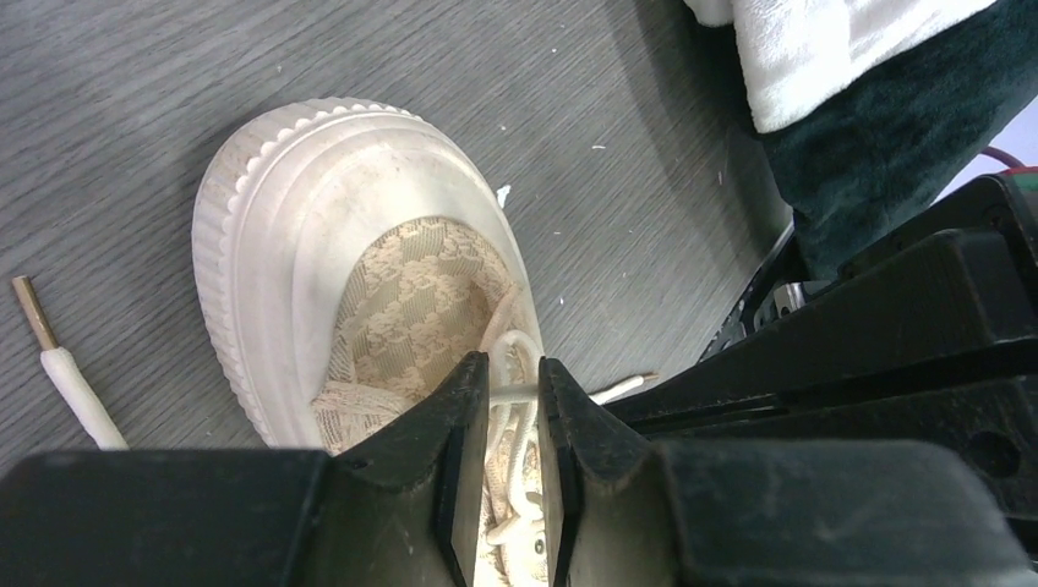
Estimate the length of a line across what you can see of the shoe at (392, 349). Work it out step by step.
Actual span ≈ 9.2 cm
Endpoints: (232, 385), (535, 318)
Apparent span = √((535 − 232)² + (385 − 318)²) = 310 px
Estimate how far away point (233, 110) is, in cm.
14.9
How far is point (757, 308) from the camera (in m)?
0.403
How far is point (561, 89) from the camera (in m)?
0.233
